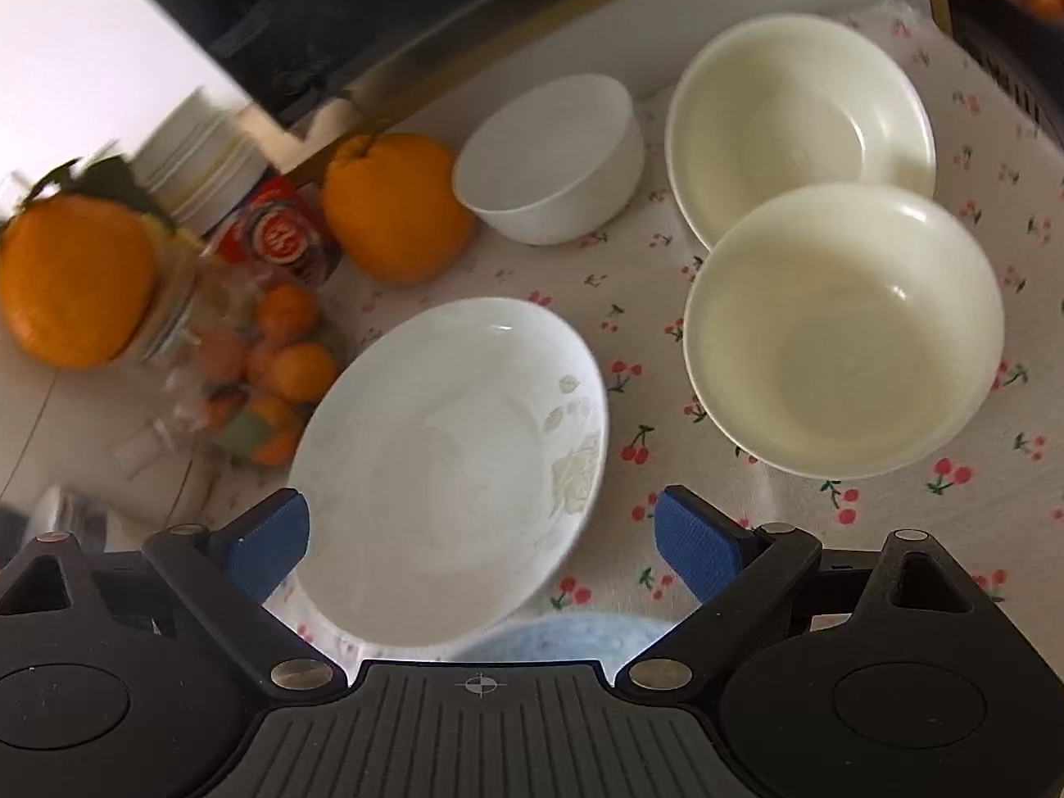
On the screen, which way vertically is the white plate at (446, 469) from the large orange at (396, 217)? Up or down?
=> down
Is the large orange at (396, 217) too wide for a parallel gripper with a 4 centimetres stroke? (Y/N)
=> Y
